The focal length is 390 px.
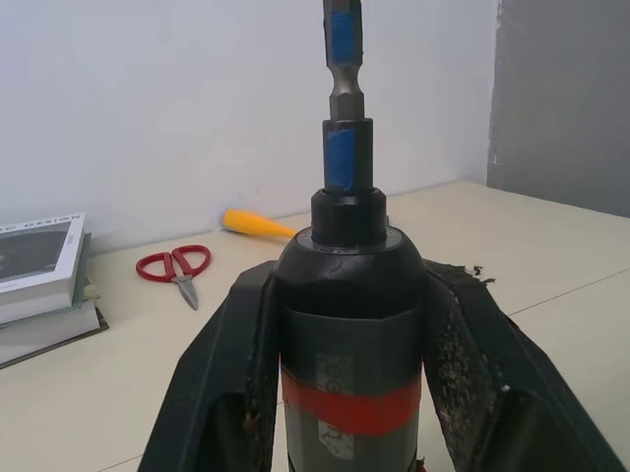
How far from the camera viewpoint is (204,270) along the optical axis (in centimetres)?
45.9

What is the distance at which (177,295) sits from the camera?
406 mm

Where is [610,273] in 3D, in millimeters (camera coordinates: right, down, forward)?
(293, 36, 379)

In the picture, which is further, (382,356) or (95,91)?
(95,91)

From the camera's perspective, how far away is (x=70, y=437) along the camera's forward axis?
23.6 centimetres

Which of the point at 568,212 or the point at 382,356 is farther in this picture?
the point at 568,212

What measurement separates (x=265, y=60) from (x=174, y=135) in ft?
0.550

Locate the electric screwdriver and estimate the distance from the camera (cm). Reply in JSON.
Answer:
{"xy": [349, 296], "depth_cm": 7.6}

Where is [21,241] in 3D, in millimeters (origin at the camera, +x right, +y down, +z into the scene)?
(-311, 4, 407)

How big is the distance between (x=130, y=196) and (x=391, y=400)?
20.97 inches

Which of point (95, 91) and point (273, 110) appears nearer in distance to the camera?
point (95, 91)

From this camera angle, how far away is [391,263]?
79mm

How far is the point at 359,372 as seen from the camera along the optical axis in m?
0.078

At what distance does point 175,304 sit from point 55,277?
0.361 feet

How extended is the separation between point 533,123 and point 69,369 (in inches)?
30.11

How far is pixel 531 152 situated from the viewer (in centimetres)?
70.4

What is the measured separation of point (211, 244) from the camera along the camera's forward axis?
54.5cm

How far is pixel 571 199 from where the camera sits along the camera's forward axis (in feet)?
2.141
